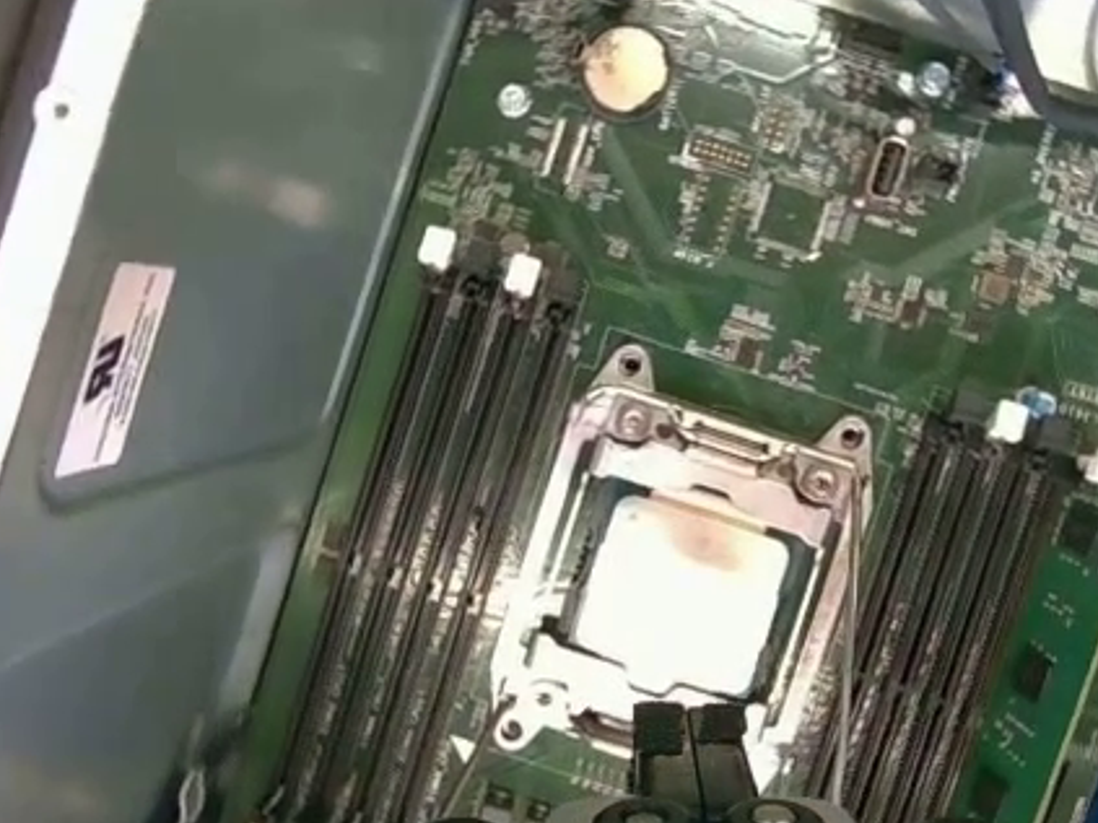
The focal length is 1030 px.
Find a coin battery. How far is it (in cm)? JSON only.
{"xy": [621, 63], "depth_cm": 24.2}
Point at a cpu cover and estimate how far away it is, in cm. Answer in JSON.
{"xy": [717, 437], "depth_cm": 24.3}
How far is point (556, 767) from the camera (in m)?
0.25
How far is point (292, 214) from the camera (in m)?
0.18
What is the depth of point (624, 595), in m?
0.24
